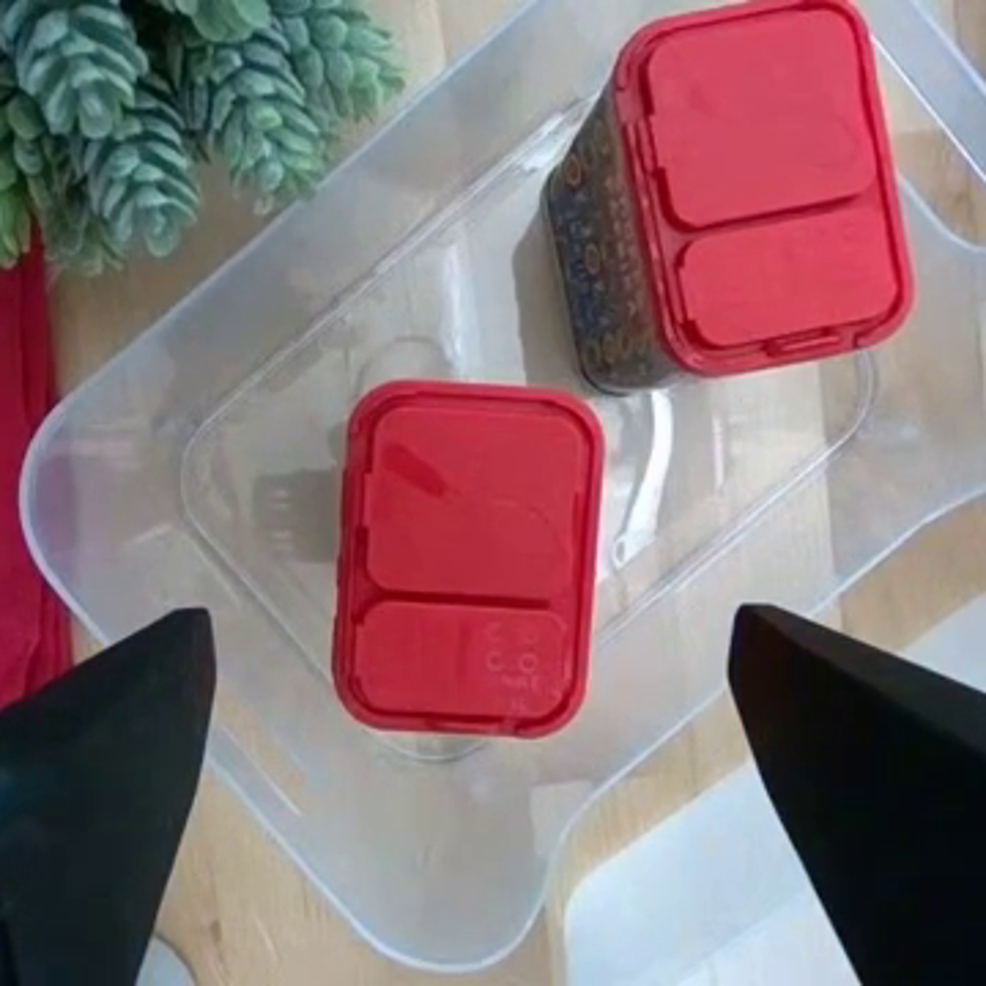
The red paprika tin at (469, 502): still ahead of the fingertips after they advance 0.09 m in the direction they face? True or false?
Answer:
false
